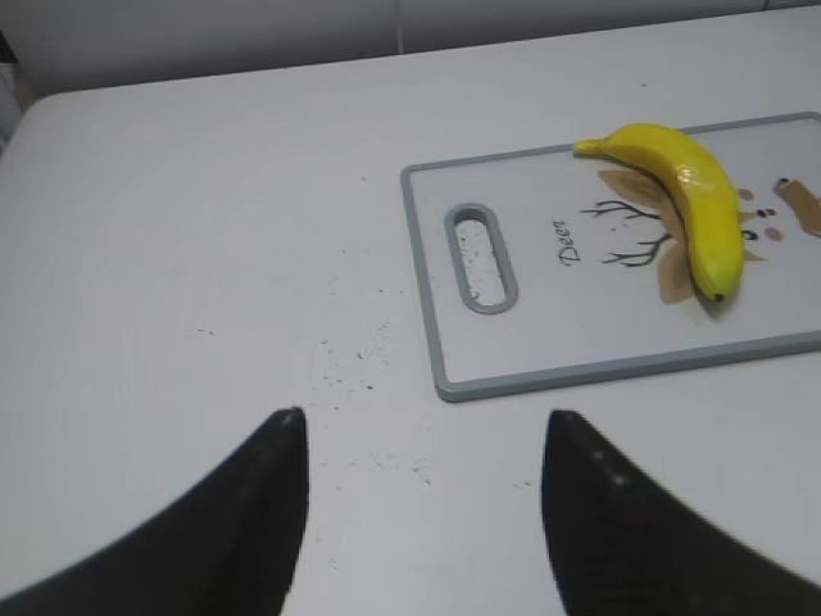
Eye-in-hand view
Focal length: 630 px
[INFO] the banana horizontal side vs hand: Right.
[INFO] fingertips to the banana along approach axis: 310 mm.
